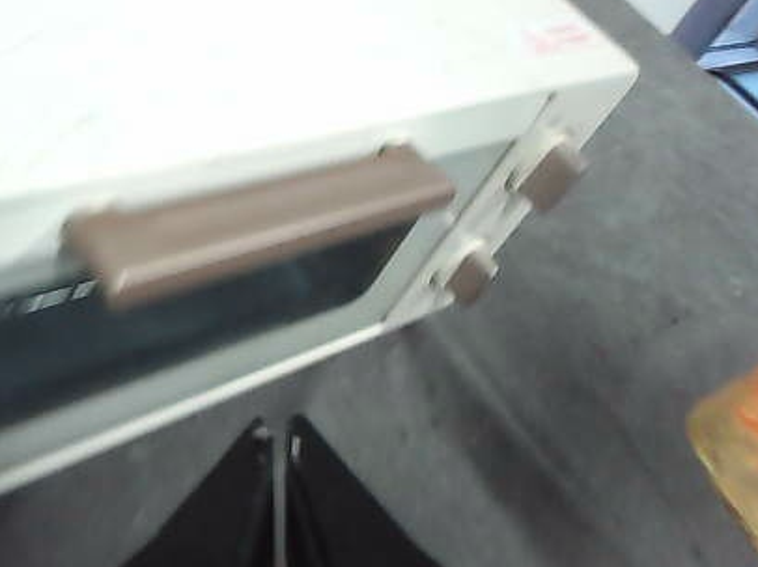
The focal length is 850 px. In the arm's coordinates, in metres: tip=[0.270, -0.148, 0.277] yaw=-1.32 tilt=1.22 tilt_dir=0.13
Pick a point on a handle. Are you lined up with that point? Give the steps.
Handle: pixel (178, 247)
Where the gripper would land if lowered vertically: (204, 561)
Error right in the picture ≈ -0.013 m
Error up in the picture ≈ 0.091 m
Picture right, in the arm's axes = (cos(yaw), sin(yaw)) = (cos(-1.32), sin(-1.32)) = (0.248, -0.969)
Picture up, in the arm's axes = (-sin(yaw), cos(yaw)) = (0.969, 0.248)
Move = error right × picture right + error up × picture up = -0.013 × (0.248, -0.969) + 0.091 × (0.969, 0.248) = (0.085, 0.035) m
Goal = tip + move = (0.270, -0.148) + (0.085, 0.035) = (0.355, -0.113) m
Distance to move = √(0.085² + 0.035²) = 0.092 m
Lined up (within 0.02 m)? 0.092 ≥ 0.02, so no
